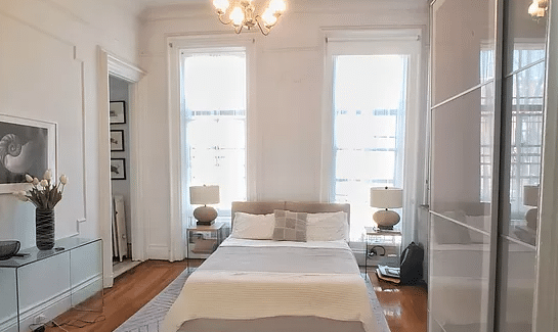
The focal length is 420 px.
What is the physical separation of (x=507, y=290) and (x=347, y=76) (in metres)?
4.34

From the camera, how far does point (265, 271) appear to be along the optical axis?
3353 mm

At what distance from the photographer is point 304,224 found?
185 inches

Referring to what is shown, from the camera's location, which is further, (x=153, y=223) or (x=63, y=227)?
(x=153, y=223)

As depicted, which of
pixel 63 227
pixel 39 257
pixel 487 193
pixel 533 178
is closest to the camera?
pixel 533 178

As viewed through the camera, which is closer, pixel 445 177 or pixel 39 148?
pixel 445 177

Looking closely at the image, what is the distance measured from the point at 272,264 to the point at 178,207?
91.7 inches

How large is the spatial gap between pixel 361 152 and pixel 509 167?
407 cm

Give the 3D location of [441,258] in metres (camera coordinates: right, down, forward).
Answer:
(0.71, 0.41, 1.84)

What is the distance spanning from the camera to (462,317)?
5.19 feet

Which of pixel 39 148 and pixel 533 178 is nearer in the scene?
pixel 533 178

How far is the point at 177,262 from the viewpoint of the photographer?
5463 millimetres

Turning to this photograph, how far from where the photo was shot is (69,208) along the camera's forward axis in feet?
12.6

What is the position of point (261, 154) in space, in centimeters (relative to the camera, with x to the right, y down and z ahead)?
(-23, -14, 538)

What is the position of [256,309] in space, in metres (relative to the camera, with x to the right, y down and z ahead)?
(-0.16, 1.04, 2.98)

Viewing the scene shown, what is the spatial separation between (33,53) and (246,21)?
1805mm

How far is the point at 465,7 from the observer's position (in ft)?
5.35

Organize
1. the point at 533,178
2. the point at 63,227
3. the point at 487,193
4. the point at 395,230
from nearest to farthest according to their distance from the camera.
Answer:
the point at 533,178
the point at 487,193
the point at 63,227
the point at 395,230

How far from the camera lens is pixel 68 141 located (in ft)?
12.6

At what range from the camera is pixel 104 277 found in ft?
14.5

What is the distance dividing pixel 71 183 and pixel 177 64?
227cm

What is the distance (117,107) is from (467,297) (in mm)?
5239

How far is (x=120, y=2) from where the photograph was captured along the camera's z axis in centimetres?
483
